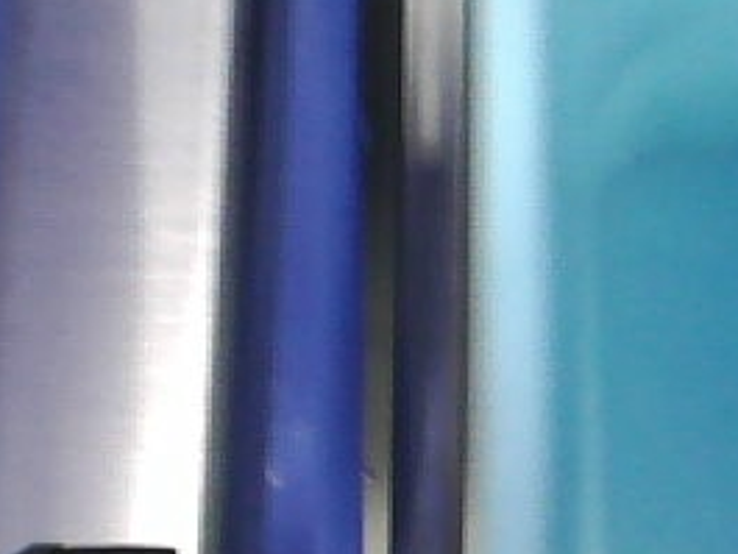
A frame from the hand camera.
[INFO] depth to the surface at [40, 34]: 22.5 centimetres
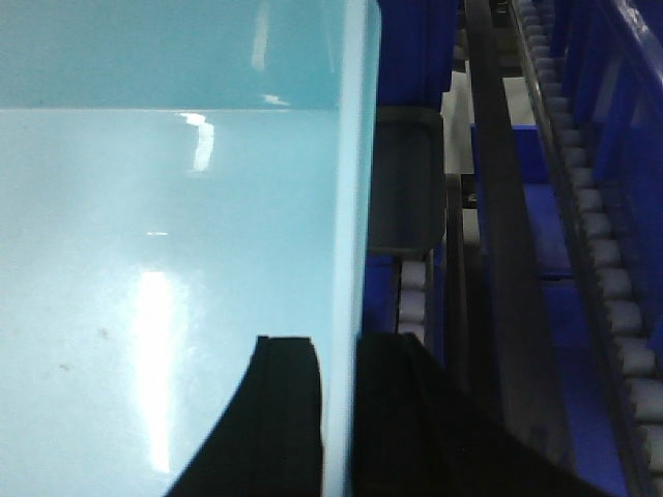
[INFO] depth to the surface at [496, 121]: 56.9 centimetres
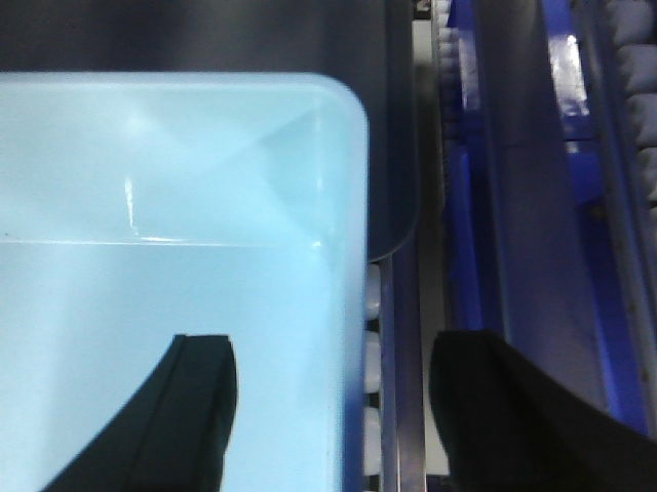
[INFO] depth to the surface at [72, 237]: 23.9 centimetres
